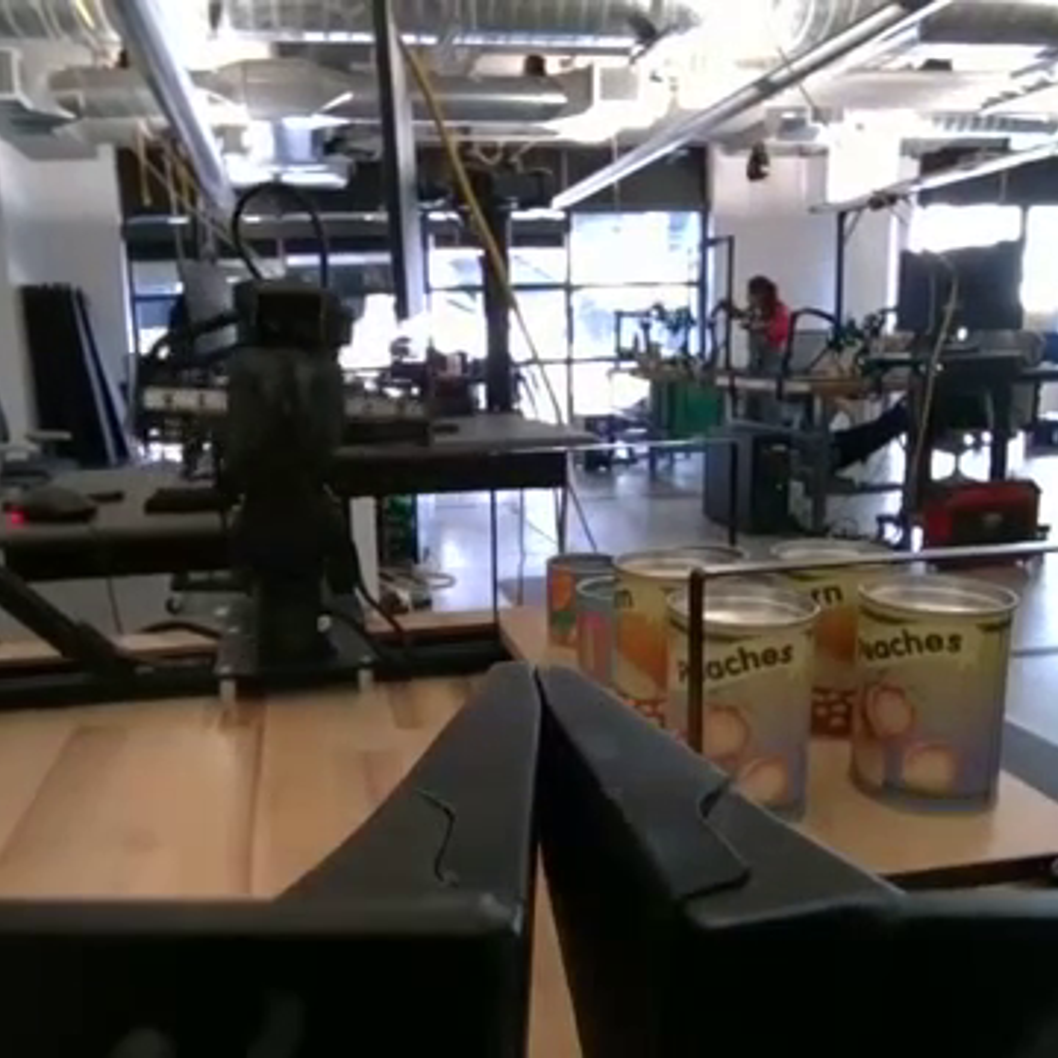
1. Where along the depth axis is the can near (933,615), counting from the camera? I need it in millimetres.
427 millimetres
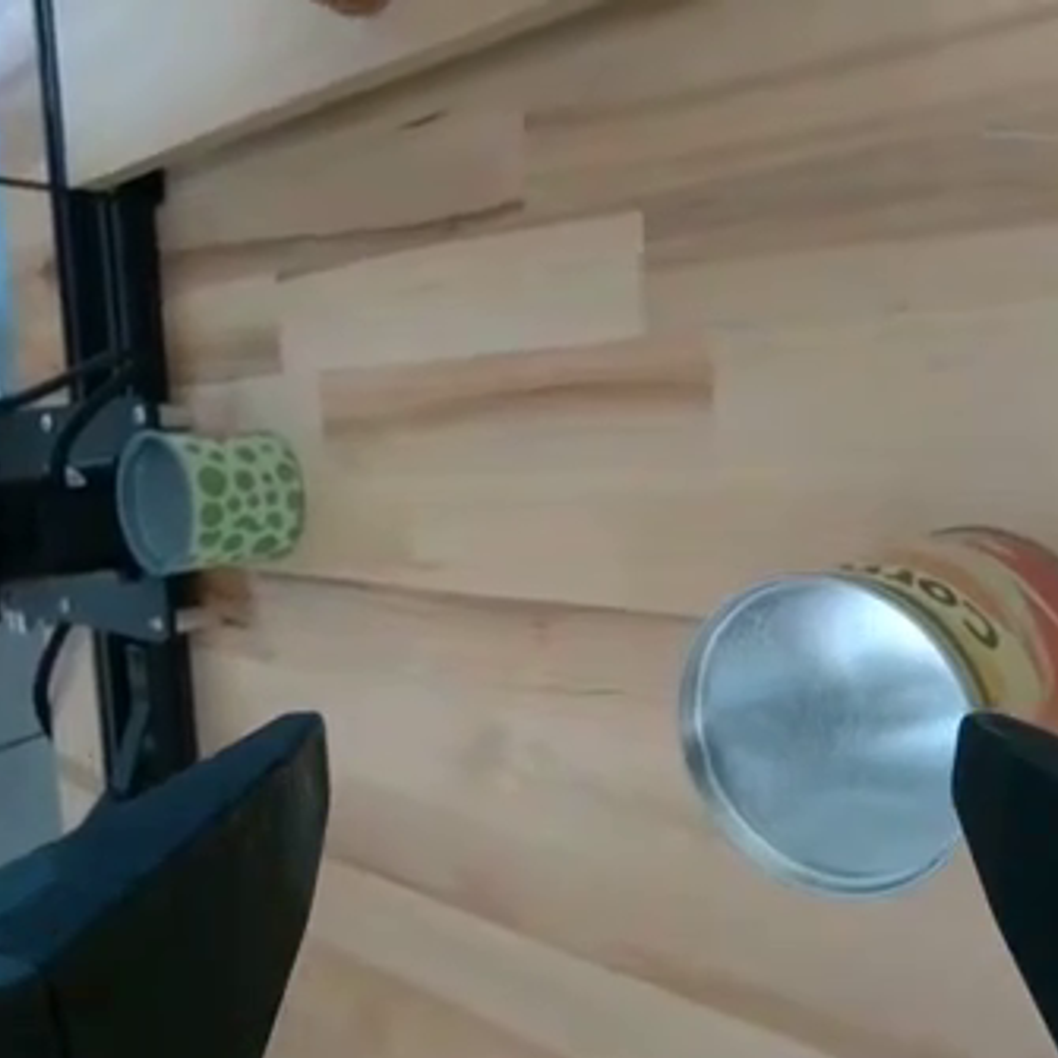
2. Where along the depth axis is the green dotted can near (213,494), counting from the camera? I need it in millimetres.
440 millimetres
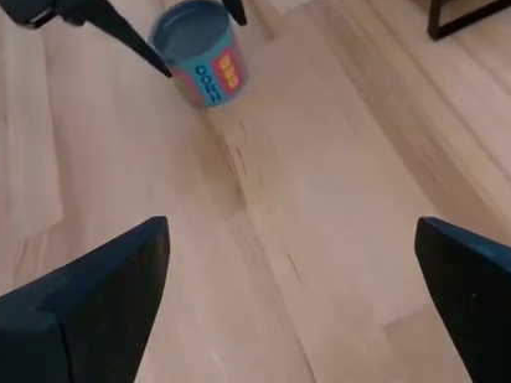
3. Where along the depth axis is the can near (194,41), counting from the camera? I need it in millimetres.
297 millimetres
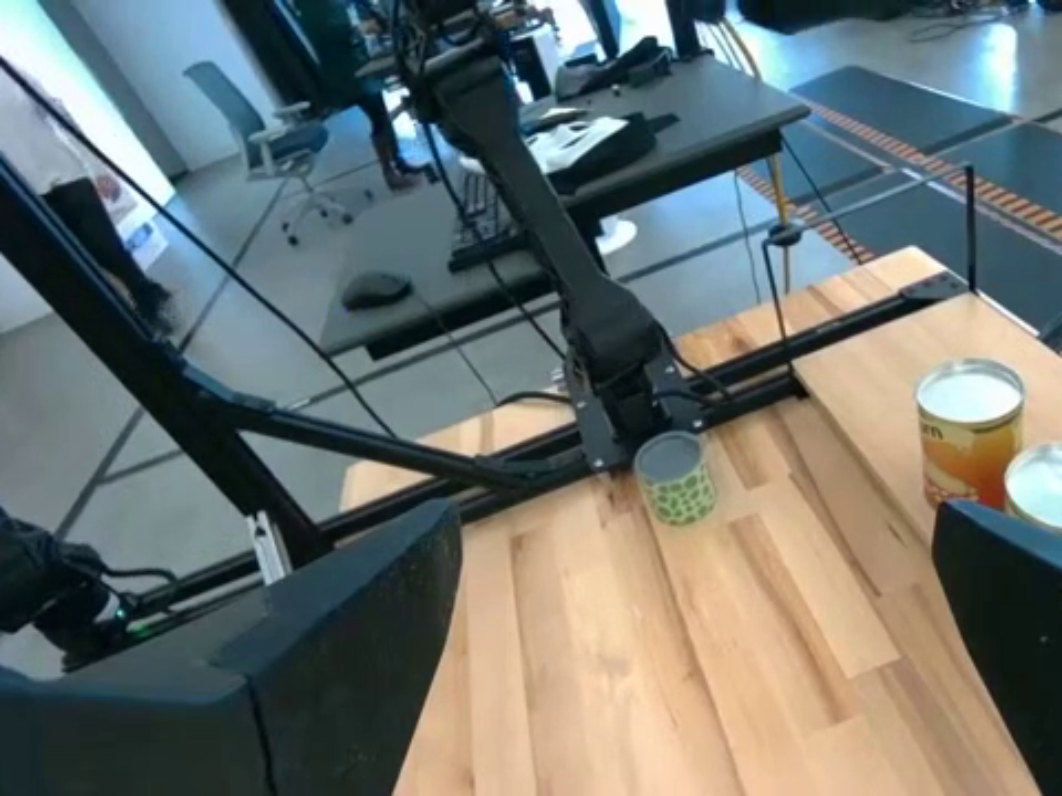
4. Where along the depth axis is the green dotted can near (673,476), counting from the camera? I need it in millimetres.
630 millimetres
